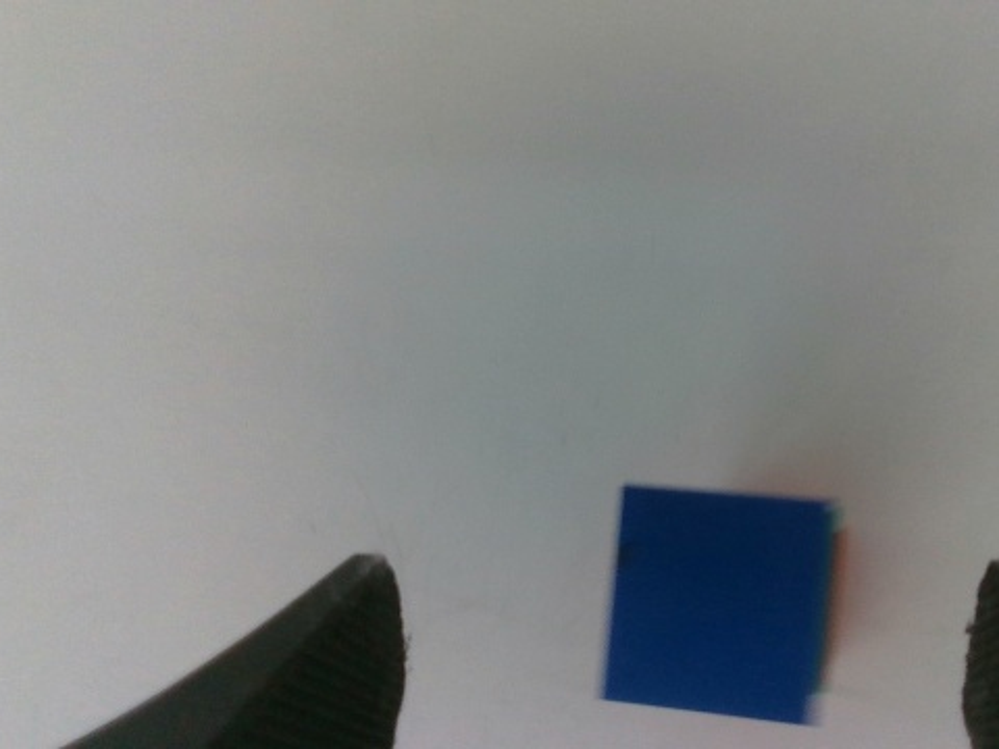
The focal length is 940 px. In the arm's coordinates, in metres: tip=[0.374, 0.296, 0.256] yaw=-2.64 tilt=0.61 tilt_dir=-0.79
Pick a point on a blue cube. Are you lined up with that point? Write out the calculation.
Blue cube: pixel (723, 569)
Where the gripper would land, going straight down: (740, 620)
Offset right in the image: about -0.004 m
Offset up in the image: about 0.011 m
Image right, in the arm's axes = (cos(yaw), sin(yaw)) = (cos(-2.64), sin(-2.64)) = (-0.877, -0.481)
Image up, in the arm's axes = (-sin(yaw), cos(yaw)) = (0.481, -0.877)
Move = offset right * image right + offset up * image up = -0.004 * (-0.877, -0.481) + 0.011 * (0.481, -0.877) = (0.009, -0.008) m
Target = tip + move = (0.374, 0.296) + (0.009, -0.008) = (0.383, 0.288) m
Distance to move = sqrt(0.009^2 + (-0.008)^2) = 0.012 m
Lined up (within 0.02 m)? 0.012 < 0.02, so yes
